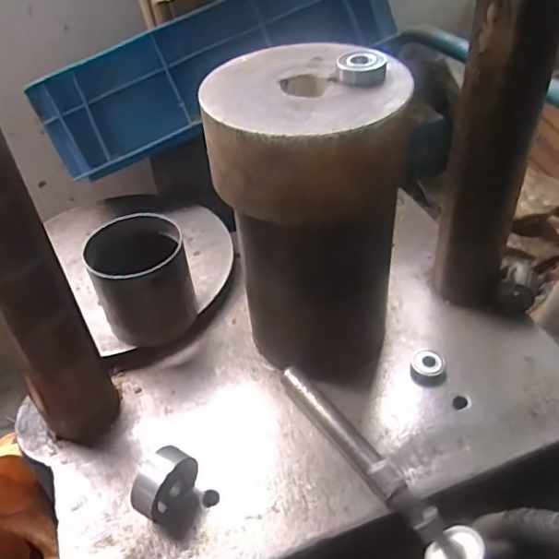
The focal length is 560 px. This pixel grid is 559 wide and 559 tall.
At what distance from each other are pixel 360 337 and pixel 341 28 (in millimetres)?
374

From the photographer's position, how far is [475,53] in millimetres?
416

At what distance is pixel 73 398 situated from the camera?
1.505 feet

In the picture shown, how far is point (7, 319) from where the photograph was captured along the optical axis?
0.39 metres

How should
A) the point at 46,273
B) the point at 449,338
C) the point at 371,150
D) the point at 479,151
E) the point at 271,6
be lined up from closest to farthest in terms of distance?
1. the point at 371,150
2. the point at 46,273
3. the point at 479,151
4. the point at 449,338
5. the point at 271,6

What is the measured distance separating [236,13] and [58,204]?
20.88 inches

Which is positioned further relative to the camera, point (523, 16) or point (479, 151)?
point (479, 151)

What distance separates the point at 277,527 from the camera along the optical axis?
42.0cm

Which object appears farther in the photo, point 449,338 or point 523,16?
point 449,338

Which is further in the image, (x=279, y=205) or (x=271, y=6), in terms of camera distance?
(x=271, y=6)

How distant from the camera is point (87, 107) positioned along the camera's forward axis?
0.63 metres

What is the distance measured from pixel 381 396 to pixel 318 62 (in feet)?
0.94

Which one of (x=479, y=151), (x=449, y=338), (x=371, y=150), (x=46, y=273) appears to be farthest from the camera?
(x=449, y=338)

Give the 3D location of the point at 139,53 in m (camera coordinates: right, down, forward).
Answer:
(-0.156, -0.253, 0.627)

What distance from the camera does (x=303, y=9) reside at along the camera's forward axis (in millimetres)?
639

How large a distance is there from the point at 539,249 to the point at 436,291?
0.21m

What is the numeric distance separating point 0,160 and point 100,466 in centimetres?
26.4

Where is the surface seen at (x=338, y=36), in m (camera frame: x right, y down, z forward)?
(0.069, -0.285, 0.658)

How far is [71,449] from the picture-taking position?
0.48m

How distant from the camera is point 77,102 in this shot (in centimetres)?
62.4

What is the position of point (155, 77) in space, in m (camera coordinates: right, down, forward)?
(-0.142, -0.231, 0.640)

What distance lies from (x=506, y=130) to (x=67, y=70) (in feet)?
1.50

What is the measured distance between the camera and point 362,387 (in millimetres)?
514
